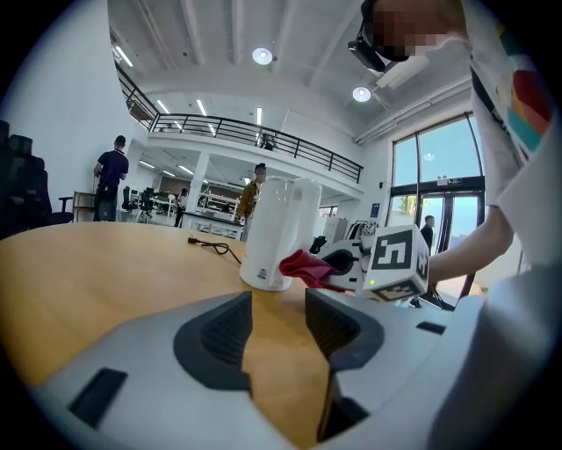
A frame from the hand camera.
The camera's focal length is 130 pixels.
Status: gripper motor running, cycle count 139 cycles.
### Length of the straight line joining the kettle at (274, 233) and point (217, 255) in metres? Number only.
0.283

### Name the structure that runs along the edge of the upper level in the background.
It is a dark metal railing.

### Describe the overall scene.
A gripper's jaws are in the foreground over a round wooden table in a bright, high-ceilinged indoor space. Various items sit on or above the table, and a person leans in from the right. Other people, chairs and an upper level are visible in the background.

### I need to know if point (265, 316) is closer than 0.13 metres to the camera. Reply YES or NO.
NO

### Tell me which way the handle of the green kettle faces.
The kettle is white; its handle faces right.

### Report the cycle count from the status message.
139 cycles

